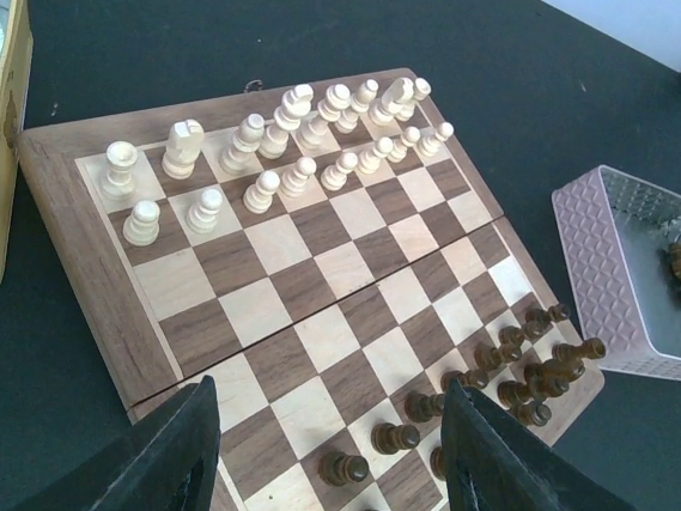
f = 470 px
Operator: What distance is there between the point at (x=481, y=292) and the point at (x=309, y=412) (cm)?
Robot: 15.1
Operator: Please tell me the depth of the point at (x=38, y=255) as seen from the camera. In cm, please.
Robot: 22.5
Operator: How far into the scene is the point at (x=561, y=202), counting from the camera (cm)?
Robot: 43.6
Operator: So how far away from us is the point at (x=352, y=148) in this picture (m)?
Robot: 0.316
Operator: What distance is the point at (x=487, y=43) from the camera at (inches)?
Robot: 20.0
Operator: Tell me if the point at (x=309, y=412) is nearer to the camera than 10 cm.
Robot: nope
